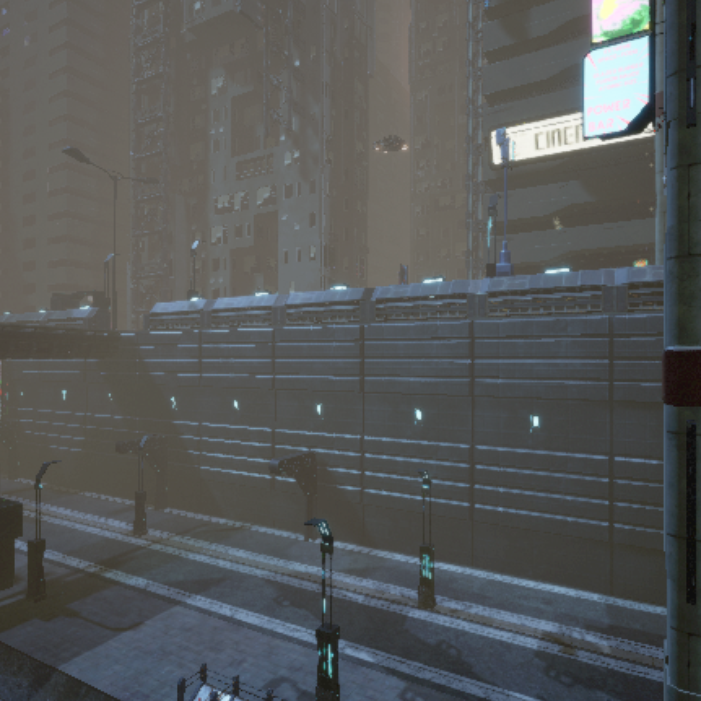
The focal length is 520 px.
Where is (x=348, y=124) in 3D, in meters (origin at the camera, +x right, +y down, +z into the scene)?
(-0.14, -22.43, 52.24)

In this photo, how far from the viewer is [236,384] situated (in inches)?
1271

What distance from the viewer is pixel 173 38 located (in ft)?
185

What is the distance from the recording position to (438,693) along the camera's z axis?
1544 centimetres

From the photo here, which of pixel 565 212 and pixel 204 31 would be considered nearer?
pixel 565 212

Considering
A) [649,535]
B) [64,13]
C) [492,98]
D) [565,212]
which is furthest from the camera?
[64,13]

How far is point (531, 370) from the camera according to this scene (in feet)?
77.5

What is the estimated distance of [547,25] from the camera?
3478 centimetres

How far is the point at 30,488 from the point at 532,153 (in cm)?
4442

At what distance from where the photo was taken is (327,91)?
158 feet

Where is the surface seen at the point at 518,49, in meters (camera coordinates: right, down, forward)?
(11.67, -20.88, 36.55)

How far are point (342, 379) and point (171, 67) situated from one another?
4378 cm

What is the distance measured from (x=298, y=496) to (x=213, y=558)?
5.88 meters

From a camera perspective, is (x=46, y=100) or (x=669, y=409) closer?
(x=669, y=409)

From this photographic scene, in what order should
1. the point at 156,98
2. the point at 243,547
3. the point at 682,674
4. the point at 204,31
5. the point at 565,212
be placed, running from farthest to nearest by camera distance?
1. the point at 156,98
2. the point at 204,31
3. the point at 565,212
4. the point at 243,547
5. the point at 682,674

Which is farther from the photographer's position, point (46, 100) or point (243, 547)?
point (46, 100)

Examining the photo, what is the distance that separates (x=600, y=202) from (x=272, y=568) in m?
29.4

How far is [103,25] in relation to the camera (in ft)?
229

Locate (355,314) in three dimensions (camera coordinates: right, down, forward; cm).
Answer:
(28, -193, 2871)

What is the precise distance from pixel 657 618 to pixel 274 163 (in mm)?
44727

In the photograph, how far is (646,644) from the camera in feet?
59.4

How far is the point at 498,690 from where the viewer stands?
15.6m

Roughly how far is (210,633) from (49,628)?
6.09 m
